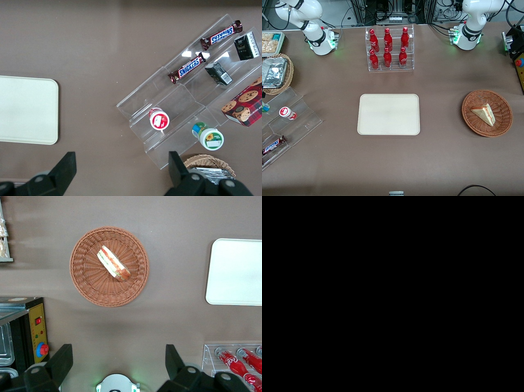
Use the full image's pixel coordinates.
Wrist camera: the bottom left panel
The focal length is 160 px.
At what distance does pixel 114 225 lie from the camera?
60.6 centimetres

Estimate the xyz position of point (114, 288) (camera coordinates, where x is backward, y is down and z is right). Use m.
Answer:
(-0.641, -0.031, -0.071)

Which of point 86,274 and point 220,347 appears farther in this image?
point 220,347

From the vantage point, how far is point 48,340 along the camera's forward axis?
69.5 centimetres

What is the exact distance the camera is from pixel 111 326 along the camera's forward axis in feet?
2.247

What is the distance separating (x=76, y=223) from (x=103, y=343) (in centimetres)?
50.8

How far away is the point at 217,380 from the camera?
0.094 metres

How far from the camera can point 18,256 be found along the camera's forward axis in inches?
24.58

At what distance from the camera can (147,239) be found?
0.616 meters

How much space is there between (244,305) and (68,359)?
0.754 meters

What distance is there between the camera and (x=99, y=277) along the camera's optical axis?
2.082 ft

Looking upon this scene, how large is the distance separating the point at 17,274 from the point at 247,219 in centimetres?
93.2

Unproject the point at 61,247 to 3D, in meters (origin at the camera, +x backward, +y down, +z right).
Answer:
(-0.619, -0.191, -0.276)

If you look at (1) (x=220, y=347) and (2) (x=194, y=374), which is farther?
(1) (x=220, y=347)

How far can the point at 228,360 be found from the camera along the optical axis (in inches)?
25.05

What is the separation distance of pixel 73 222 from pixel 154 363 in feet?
2.239

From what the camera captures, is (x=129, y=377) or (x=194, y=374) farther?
(x=129, y=377)

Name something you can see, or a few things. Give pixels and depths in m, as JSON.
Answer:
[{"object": "round wicker basket", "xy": [83, 284], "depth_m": 0.625}]
